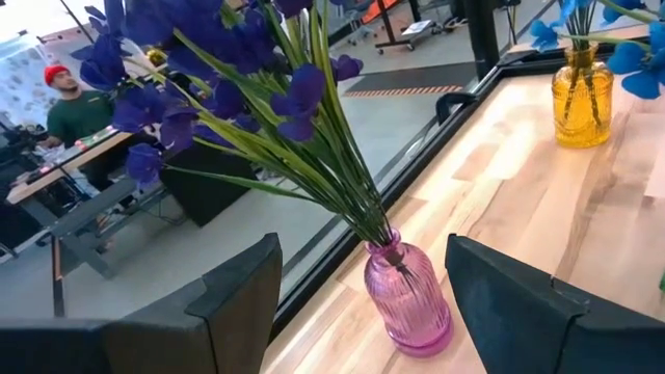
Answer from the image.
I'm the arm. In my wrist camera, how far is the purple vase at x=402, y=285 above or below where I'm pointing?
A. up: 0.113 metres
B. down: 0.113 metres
B
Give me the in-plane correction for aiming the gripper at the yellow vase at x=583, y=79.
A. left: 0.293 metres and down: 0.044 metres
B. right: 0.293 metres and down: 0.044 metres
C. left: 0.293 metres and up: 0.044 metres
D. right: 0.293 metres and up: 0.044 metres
D
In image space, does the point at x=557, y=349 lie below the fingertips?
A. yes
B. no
A
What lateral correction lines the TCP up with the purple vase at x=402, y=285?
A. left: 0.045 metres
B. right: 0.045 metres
B
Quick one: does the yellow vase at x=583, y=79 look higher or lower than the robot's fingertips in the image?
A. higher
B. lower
A
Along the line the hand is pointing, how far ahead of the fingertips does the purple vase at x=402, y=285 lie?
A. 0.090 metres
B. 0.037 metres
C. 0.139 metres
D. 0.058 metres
C
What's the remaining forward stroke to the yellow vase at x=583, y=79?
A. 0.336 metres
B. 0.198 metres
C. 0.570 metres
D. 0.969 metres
A
